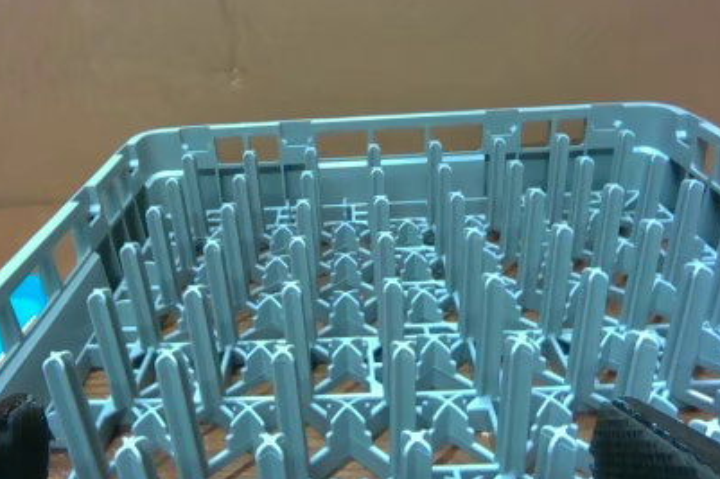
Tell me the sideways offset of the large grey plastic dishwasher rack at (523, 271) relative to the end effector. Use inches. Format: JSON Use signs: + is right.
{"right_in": 5.9}
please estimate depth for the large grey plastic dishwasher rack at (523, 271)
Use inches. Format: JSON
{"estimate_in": 17.2}
